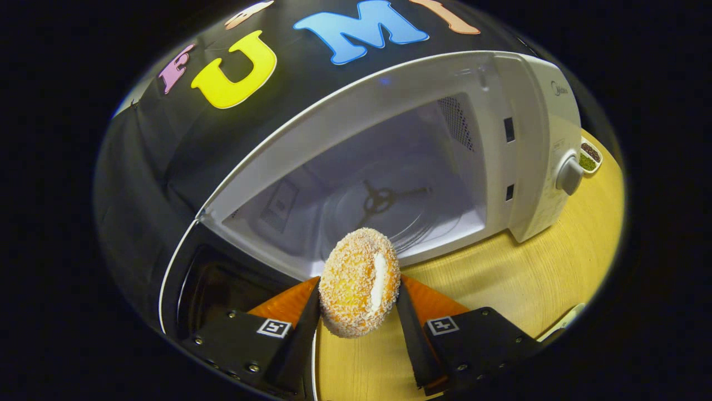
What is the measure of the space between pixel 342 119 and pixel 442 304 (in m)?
0.14

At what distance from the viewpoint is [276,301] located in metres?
0.09

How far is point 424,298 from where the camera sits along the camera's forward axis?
95 mm

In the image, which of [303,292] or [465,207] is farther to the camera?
[465,207]

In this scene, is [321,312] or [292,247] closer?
[321,312]

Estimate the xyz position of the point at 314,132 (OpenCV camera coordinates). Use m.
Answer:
(-0.027, -0.051, 0.101)

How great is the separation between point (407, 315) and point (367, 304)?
2.7 cm

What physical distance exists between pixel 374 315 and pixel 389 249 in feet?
0.18

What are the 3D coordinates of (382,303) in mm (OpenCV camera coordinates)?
(17, 73, 98)

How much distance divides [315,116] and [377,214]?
0.707ft

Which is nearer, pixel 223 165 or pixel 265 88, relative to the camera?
pixel 265 88

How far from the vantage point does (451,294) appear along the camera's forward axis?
0.18 meters

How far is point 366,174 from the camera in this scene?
1.219ft

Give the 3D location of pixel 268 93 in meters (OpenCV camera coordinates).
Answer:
(-0.282, -0.402, 0.404)

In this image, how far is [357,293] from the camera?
101 mm

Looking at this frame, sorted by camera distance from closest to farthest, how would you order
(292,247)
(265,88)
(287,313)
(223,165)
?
(287,313) < (292,247) < (265,88) < (223,165)

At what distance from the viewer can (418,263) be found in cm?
23.9

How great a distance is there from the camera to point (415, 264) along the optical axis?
0.24 m

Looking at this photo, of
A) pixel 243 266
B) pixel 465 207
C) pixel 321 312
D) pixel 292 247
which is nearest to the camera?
pixel 321 312

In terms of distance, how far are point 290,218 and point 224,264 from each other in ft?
0.53

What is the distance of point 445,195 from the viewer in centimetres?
23.8

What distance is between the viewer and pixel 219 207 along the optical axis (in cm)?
14.3

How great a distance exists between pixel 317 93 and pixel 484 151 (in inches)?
18.65
